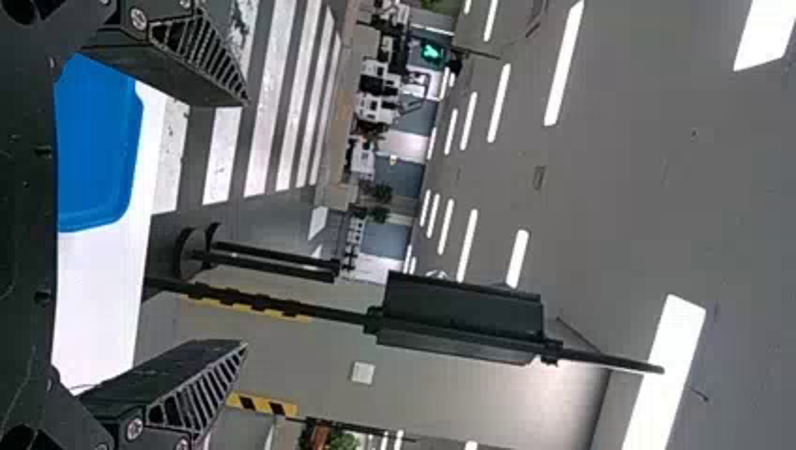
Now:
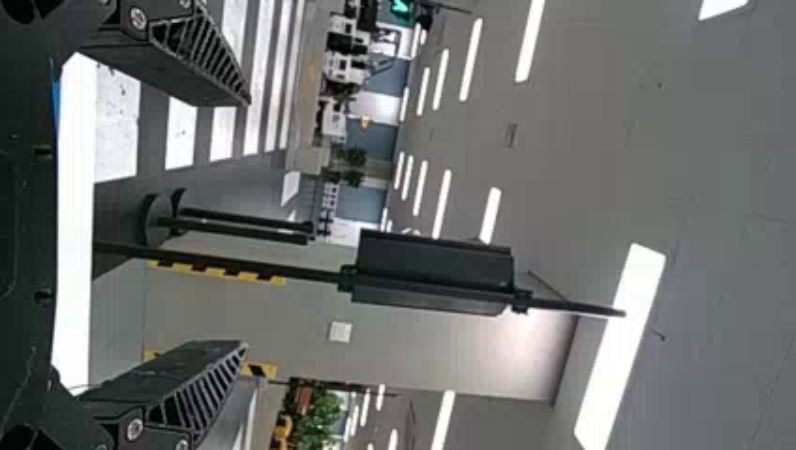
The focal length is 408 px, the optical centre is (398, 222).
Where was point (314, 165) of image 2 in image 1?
[342, 202]
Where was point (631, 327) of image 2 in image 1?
[670, 385]
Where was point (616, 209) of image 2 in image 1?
[650, 257]
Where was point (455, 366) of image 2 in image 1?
[479, 417]
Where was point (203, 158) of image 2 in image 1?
[238, 194]
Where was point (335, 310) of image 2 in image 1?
[359, 351]
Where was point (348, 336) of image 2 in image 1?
[370, 378]
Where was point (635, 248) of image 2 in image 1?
[672, 300]
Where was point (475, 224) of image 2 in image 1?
[502, 267]
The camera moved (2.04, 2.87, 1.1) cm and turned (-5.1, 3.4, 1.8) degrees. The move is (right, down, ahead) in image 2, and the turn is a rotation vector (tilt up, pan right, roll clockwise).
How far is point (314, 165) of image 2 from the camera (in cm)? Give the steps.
In image 1: (342, 202)
Lens distortion: small
Corrected for the turn = (342, 202) rotated by (5.1, -3.4, -1.8) degrees = (315, 167)
Shift in y = 167 - 165 = 2 px, too small to triangulate
Depth by eye ≈ 663.5 cm
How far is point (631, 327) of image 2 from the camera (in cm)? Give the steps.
In image 1: (670, 385)
Lens distortion: small
Corrected for the turn = (670, 385) rotated by (5.1, -3.4, -1.8) degrees = (633, 332)
Shift in y = 332 - 327 = 5 px, too small to triangulate
Depth by eye ≈ 212.7 cm
